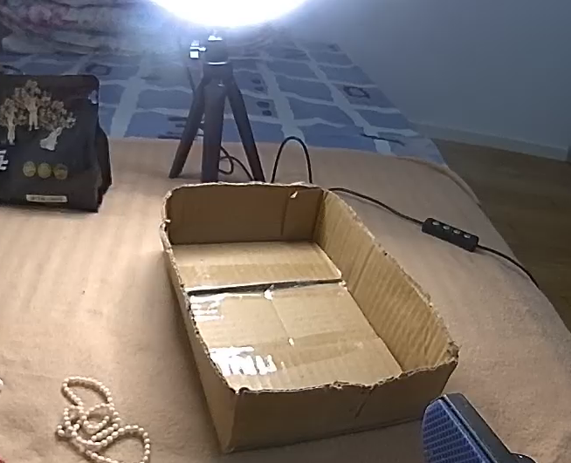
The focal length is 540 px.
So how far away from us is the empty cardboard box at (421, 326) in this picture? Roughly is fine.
approx. 39 cm

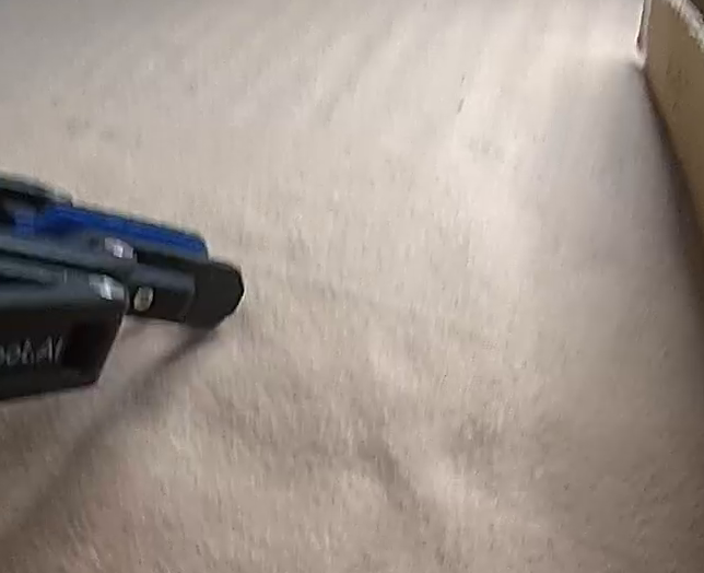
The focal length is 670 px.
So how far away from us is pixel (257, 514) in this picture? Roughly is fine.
approx. 14 cm

